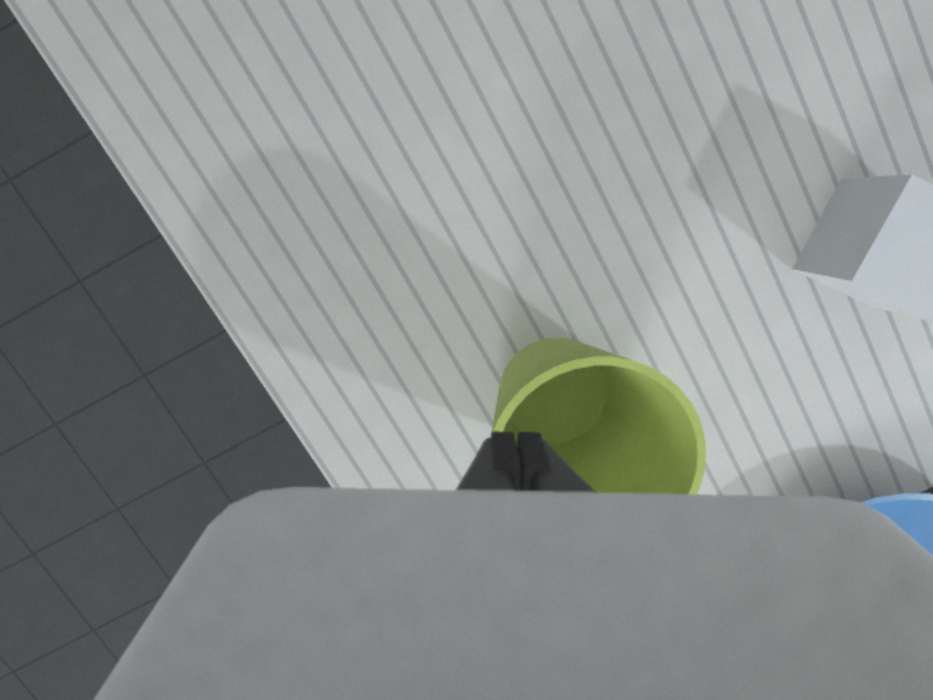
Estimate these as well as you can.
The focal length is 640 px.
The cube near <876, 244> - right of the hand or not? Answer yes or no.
yes
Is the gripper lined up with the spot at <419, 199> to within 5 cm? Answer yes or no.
no
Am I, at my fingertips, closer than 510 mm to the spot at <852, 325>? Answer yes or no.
yes
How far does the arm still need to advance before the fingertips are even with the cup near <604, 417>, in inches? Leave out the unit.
4.8
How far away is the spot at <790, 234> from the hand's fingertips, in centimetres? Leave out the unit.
19.7
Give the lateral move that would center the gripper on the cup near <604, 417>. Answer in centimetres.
right 5.3
